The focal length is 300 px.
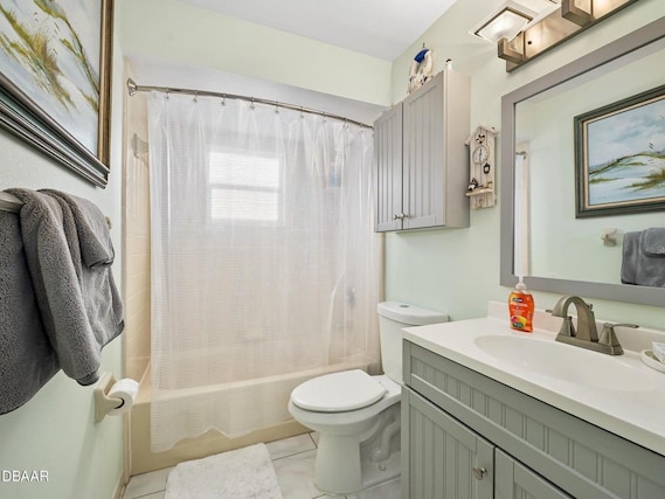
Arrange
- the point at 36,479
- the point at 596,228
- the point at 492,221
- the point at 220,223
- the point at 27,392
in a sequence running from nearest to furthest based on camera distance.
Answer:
the point at 27,392
the point at 36,479
the point at 596,228
the point at 492,221
the point at 220,223

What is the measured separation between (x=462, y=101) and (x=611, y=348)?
117 cm

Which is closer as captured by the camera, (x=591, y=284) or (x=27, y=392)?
(x=27, y=392)

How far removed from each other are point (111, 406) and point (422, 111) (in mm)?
1868

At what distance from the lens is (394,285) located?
6.72 ft

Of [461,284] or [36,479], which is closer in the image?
[36,479]

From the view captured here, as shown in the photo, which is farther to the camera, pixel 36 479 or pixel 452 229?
pixel 452 229

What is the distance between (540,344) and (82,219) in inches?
54.0

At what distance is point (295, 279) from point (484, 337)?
1.07 m

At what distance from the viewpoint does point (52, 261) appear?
1.62 feet

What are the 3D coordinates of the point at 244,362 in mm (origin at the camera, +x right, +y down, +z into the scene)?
(-503, 647, 1685)

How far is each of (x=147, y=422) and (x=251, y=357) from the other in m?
0.60

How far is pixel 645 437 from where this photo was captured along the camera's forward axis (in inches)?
21.1

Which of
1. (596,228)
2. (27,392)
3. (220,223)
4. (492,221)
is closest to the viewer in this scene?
(27,392)

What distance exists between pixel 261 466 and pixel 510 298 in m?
1.48

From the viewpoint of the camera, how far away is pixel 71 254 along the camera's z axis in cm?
58

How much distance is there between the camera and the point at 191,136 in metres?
1.58

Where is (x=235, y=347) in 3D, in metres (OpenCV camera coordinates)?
(-0.55, 0.55, 1.66)

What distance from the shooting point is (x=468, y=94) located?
4.78 feet

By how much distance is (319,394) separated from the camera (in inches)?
57.2

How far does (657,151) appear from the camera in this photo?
878 millimetres

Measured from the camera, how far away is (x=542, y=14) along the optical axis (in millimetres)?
1062

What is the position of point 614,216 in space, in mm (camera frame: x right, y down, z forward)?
(907, -105, 971)
